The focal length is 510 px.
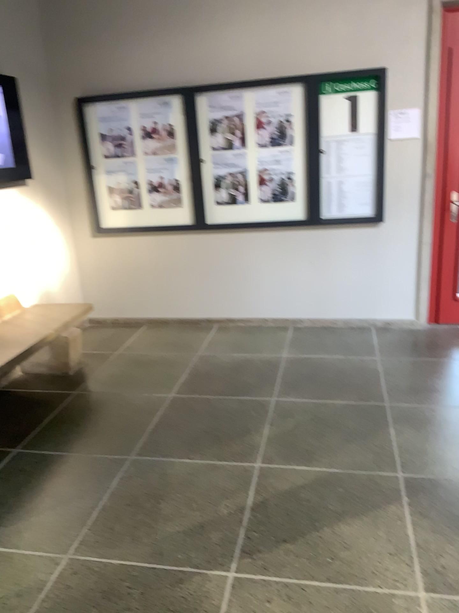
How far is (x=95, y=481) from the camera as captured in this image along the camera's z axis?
2518 mm

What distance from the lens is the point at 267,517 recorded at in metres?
2.20

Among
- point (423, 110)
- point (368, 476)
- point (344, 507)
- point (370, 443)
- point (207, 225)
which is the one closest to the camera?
point (344, 507)

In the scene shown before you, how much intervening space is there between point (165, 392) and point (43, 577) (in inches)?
59.4

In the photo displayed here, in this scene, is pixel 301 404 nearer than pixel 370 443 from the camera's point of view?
No

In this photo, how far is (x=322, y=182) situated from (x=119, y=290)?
2064 millimetres

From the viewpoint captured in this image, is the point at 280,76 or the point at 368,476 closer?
the point at 368,476

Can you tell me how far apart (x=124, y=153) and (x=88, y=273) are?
1.15m

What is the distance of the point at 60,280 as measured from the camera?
179 inches

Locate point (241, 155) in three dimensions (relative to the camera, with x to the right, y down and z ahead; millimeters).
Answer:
(89, -1207, 4152)

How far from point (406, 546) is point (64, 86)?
411cm

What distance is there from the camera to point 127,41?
406 cm

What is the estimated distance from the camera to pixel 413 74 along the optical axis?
3732 millimetres

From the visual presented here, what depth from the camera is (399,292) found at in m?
4.22

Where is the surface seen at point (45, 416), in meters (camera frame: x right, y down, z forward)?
(-1.14, 0.69, 3.15)

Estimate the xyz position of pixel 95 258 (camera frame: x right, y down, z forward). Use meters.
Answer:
(-1.23, -0.42, 4.68)

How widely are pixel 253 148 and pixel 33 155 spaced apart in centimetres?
181

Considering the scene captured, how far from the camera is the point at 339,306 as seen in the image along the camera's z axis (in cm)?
438

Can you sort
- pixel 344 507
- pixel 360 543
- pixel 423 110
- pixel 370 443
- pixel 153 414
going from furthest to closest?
pixel 423 110 > pixel 153 414 > pixel 370 443 > pixel 344 507 > pixel 360 543

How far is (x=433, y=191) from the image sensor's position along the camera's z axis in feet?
12.7

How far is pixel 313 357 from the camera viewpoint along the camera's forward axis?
3.79 meters

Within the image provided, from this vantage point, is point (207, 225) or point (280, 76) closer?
point (280, 76)

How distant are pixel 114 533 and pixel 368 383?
6.16 feet
